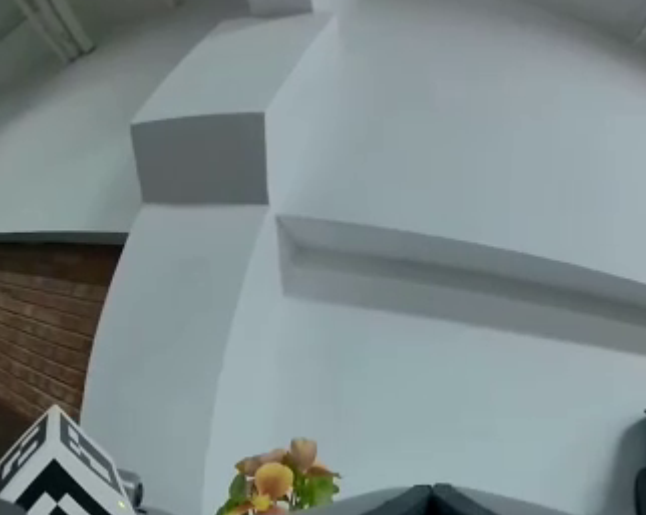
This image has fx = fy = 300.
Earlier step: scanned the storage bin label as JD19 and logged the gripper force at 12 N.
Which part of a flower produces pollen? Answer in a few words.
The anther, on the stamen
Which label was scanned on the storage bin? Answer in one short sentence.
The storage bin label was scanned as JD19.
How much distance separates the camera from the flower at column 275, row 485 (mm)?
206 millimeters
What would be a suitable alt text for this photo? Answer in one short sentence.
A tilted-up view of a white wall with a recessed ledge, with orange flowers and a black-and-white patterned object at the bottom edge.
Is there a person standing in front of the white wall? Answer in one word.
No
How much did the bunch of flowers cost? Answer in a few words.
Can't tell from the photo.
